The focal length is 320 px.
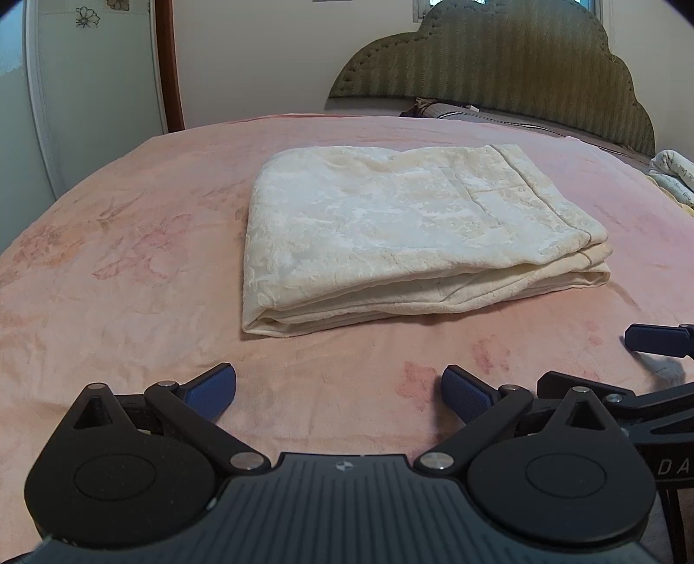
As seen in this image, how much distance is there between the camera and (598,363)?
5.63 inches

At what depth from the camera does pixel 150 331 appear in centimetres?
16.0

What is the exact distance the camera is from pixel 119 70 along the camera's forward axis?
753 millimetres

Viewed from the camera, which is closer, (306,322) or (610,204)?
(306,322)

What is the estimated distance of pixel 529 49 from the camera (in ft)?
3.30

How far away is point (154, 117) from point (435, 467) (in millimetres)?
1557

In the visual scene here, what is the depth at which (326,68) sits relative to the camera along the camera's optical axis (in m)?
1.15

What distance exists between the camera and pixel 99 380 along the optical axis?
128 mm

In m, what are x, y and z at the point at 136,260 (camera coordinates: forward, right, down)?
(0.213, -0.160, -0.024)

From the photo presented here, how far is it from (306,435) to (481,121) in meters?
1.11

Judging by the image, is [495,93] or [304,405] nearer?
[304,405]

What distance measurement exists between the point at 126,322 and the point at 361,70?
137.5 centimetres

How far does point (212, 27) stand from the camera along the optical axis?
0.97 metres

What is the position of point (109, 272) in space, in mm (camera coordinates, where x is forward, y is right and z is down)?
(201, -180, -14)

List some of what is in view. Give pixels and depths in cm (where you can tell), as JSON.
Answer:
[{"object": "grey pillow", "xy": [485, 116]}, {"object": "green padded headboard", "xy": [498, 69], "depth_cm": 109.6}, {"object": "pink floral blanket", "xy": [130, 260], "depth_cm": 21.4}]

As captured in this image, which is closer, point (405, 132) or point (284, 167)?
point (284, 167)

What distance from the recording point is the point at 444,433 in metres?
0.12

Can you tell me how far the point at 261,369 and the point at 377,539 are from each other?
11.4 centimetres
